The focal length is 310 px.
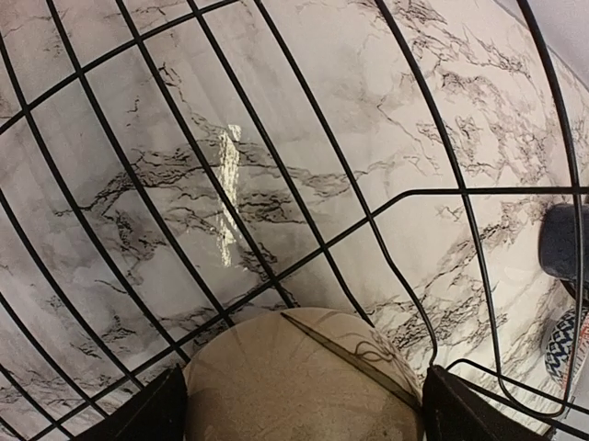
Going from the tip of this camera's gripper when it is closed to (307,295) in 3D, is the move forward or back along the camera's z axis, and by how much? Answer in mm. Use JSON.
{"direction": "forward", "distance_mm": 70}

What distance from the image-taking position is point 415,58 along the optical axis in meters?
0.175

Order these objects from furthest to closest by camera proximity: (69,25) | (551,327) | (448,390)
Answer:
(551,327) > (69,25) > (448,390)

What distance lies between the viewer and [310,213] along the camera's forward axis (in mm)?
158

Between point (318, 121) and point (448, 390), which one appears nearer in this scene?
point (448, 390)

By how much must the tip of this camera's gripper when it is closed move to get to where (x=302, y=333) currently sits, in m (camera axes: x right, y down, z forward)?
(0.000, -0.015, 0.012)

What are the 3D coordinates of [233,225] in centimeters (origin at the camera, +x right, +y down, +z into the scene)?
(-3.2, -0.1, 14.4)

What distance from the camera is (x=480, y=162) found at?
0.686 ft

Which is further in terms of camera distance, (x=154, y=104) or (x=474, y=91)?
(x=474, y=91)

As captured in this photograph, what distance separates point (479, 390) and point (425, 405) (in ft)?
0.808

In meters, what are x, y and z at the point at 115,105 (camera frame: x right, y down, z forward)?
(-0.083, -0.055, 0.115)

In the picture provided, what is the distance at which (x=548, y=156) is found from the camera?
26.2cm

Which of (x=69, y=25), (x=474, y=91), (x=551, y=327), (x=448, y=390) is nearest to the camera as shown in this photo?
(x=448, y=390)

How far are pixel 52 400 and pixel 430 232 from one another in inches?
9.88

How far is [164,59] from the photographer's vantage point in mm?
121

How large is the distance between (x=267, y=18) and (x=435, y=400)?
0.182 meters

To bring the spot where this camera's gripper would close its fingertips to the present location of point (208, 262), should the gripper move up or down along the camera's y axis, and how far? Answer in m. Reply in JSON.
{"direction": "up", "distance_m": 0.036}

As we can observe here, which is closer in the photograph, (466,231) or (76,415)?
(76,415)

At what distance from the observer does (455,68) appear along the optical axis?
0.625 feet

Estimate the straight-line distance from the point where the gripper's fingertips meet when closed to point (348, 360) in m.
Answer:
0.017

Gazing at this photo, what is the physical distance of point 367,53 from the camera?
16.1cm

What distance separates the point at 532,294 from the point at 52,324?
16.27 inches

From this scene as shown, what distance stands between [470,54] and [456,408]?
247 millimetres

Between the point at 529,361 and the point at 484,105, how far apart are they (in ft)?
1.082

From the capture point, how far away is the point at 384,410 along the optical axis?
81mm

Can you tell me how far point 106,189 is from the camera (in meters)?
0.119

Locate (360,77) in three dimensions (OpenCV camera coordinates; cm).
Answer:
(3.4, -8.5, 16.1)
